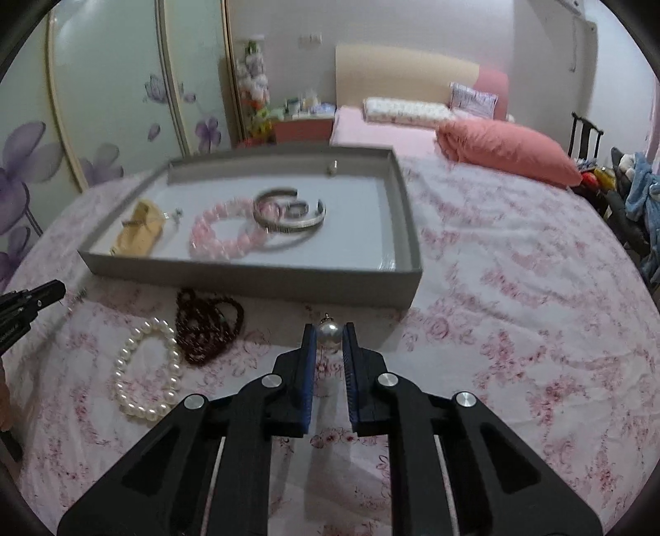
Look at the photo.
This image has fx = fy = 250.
Distance of the spot at pixel 323,252 from the lens? In millimeters, please. Answer in JSON.
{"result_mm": 200}

Distance of the spot at pixel 444,315 from the lens? In millimeters, please. Answer in JSON.
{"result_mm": 156}

Distance of the spot at pixel 228,414 from the lens? In millimeters, please. Answer in JSON.
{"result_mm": 61}

Distance of the round pearl earring at 329,333 from the lens? In millimeters, please. Answer in JSON.
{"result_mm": 126}

Distance of the pink folded quilt at 507,153 from the lens? In millimeters, please. Answer in JSON.
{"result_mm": 794}

Distance of the spot at pixel 196,428 from the lens? In millimeters, please. Answer in JSON.
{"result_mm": 49}

depth of the spot at pixel 357,443
In millimeters, please. Answer in JSON.
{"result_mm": 105}

